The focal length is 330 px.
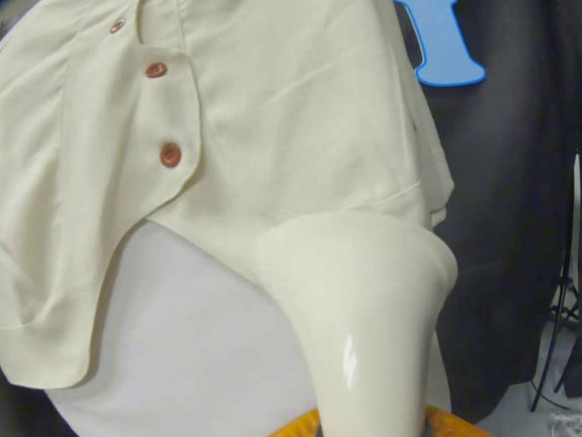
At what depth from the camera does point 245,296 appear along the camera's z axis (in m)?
0.192

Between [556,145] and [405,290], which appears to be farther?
[556,145]

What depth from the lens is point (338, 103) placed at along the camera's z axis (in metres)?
0.190

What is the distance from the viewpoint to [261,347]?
18.4 centimetres

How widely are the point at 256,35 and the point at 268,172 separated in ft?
0.391

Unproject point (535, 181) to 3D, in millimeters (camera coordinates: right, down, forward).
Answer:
(499, -112, 558)

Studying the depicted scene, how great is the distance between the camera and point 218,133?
197 millimetres

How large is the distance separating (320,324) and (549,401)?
123.4 centimetres

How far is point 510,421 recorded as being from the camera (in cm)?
72.7

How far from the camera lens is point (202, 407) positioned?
17.6 centimetres

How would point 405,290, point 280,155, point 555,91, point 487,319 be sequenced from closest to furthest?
point 405,290 < point 280,155 < point 555,91 < point 487,319

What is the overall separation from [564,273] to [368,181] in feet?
2.890

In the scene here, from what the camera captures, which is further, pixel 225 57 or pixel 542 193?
pixel 542 193

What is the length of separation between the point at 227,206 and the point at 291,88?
0.296 feet

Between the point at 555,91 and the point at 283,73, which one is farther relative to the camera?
the point at 555,91

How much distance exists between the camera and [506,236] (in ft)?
1.938

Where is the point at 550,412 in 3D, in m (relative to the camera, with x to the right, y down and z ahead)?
(0.848, 0.744, 0.678)

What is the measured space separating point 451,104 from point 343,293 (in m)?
0.582

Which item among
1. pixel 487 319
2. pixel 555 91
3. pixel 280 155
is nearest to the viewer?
pixel 280 155

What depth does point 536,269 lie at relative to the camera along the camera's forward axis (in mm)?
640

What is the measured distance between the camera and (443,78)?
20.66 inches

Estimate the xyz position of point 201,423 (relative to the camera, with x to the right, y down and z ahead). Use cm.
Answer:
(-6.8, 14.3, 17.1)

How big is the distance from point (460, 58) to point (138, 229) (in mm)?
632
